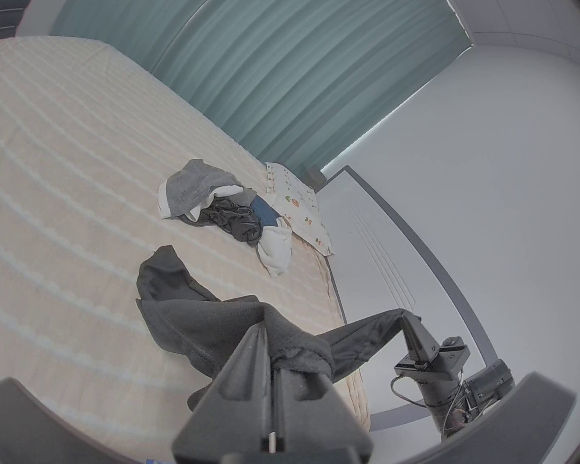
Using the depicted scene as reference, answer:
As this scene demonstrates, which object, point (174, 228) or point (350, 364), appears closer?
point (350, 364)

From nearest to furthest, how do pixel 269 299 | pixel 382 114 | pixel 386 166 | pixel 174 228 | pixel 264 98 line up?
pixel 174 228 < pixel 269 299 < pixel 386 166 < pixel 264 98 < pixel 382 114

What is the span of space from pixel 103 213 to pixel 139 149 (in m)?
0.277

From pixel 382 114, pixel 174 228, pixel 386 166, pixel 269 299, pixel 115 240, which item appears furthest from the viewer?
pixel 382 114

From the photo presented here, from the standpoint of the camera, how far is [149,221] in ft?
1.129

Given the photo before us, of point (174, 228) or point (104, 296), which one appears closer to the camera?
point (104, 296)

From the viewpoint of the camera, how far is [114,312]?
201 millimetres

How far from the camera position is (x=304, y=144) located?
1616mm

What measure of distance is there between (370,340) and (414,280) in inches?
21.59

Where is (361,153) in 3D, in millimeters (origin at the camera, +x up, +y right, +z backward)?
(622, 582, -1407)

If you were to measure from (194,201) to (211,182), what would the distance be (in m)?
0.062

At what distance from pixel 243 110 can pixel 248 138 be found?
0.243 meters

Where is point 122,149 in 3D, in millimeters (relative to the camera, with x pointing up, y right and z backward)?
(225, -450, -367)

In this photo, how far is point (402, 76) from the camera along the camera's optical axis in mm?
1245

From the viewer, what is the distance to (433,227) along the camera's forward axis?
0.696 m

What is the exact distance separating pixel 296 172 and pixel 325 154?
326 millimetres

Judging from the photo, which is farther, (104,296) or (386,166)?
(386,166)

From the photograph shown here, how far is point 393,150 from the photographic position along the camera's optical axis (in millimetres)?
1151

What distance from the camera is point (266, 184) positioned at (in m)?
1.087

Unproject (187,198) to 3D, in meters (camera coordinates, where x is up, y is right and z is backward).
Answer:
(0.080, -0.245, -0.412)

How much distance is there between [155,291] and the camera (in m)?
0.251

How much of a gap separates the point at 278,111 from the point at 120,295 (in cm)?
161.7

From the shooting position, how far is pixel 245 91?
4.118 ft
